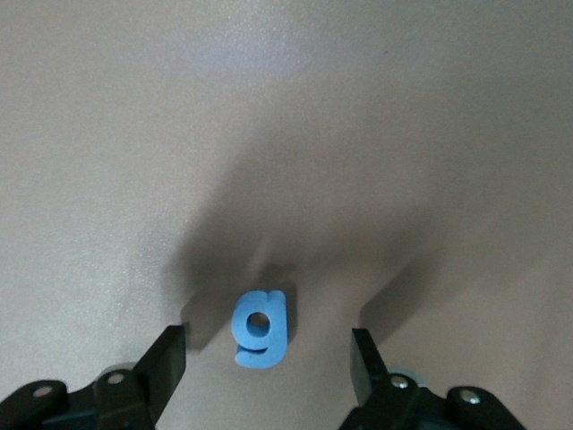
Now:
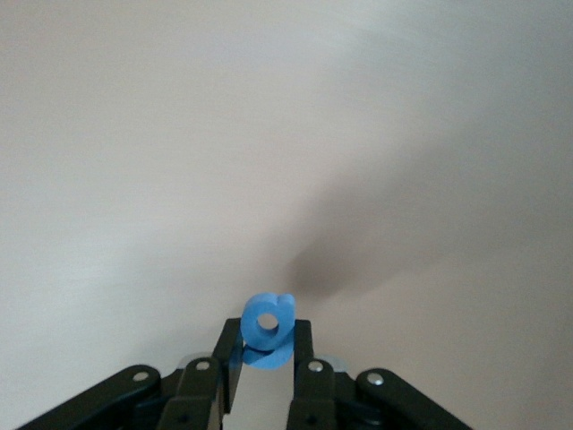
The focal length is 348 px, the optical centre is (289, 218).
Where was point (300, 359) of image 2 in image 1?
on the gripper
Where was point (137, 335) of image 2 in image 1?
out of view
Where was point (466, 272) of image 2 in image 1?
[46, 231]
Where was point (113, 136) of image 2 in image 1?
out of view
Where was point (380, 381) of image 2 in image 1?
on the gripper
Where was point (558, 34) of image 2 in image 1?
out of view
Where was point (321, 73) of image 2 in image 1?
out of view
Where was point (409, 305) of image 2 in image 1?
[5, 293]
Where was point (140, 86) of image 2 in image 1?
out of view
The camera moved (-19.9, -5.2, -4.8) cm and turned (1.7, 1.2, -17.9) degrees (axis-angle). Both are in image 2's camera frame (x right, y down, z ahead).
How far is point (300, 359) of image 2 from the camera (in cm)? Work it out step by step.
In image 1: it moves with the camera, so can't triangulate
Depth by eye ≈ 12.5 cm
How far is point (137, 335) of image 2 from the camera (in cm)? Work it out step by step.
In image 1: out of view, so can't triangulate
Depth by eye ≈ 20.5 cm
